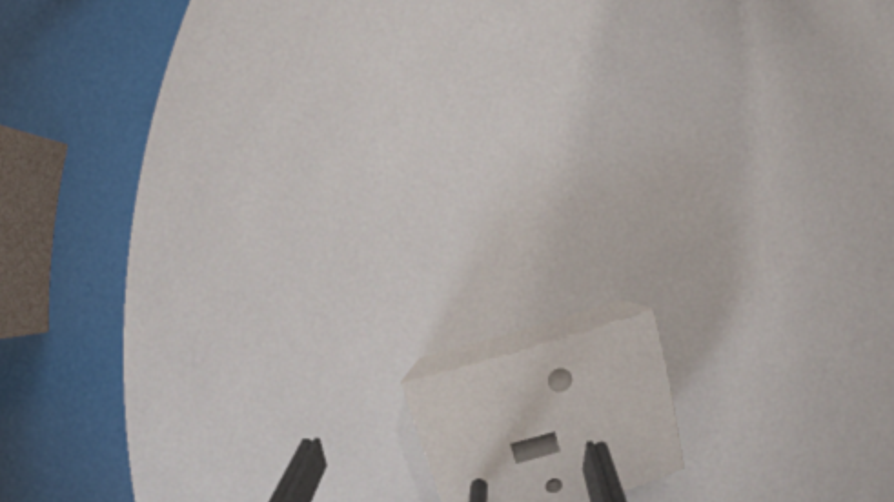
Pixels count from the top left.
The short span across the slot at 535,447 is 1cm.
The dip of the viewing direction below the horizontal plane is 84°.
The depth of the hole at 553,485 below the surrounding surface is 1cm.
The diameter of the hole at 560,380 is 1cm.
